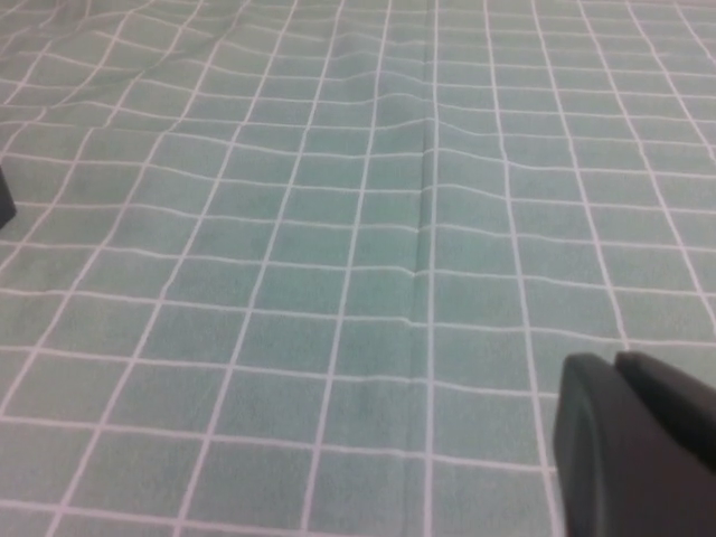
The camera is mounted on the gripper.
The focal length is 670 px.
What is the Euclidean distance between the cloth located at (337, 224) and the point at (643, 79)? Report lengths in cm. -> 31.7 centimeters
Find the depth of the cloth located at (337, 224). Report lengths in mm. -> 412 millimeters
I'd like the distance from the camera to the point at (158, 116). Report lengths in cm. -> 50.8 centimeters
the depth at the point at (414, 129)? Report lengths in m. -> 0.497 meters
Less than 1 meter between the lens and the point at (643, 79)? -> yes
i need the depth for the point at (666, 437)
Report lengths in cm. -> 6.5 centimeters
